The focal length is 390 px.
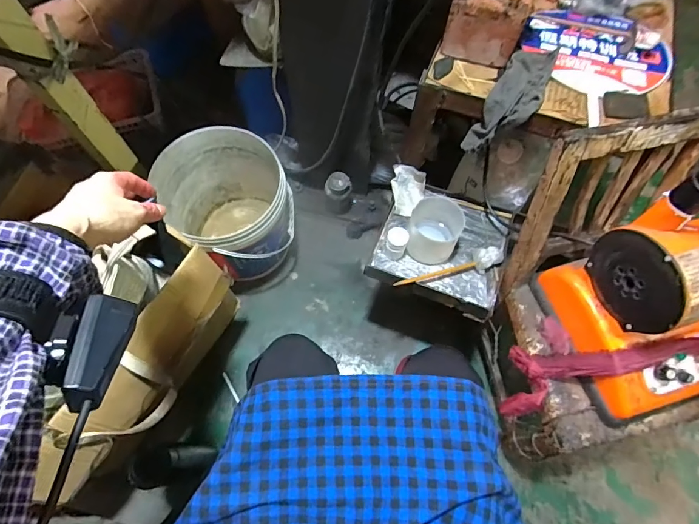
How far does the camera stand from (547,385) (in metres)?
0.60

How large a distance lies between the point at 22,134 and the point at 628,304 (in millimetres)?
1497

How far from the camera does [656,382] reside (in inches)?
21.37

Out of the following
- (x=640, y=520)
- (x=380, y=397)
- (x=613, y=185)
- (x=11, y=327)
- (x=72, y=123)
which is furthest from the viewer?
(x=640, y=520)

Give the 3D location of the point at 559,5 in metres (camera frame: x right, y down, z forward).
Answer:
(0.377, -0.460, 0.703)

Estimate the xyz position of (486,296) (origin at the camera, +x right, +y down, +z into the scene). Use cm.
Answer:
(23.9, 6.1, 68.2)

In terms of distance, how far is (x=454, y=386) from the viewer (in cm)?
41.3

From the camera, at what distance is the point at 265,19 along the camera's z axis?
65.9 centimetres

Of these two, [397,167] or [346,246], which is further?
[346,246]

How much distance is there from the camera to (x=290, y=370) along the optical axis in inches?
18.19

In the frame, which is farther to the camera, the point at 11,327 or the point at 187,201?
the point at 187,201

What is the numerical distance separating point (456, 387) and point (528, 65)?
494mm

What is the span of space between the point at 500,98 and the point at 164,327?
611 mm

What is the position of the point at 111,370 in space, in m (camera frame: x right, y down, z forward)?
(-0.153, 0.070, 0.252)

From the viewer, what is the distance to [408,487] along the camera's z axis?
380 mm

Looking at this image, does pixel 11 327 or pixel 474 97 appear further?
pixel 474 97

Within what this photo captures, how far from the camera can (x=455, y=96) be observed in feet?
1.97

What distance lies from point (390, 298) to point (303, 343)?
0.51m

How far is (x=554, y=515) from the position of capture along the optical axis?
791 mm

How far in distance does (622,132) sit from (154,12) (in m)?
1.25

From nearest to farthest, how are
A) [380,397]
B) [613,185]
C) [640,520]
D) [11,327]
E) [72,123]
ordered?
[11,327] < [380,397] < [613,185] < [72,123] < [640,520]

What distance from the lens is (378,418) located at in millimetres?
407

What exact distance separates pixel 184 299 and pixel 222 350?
0.33 m
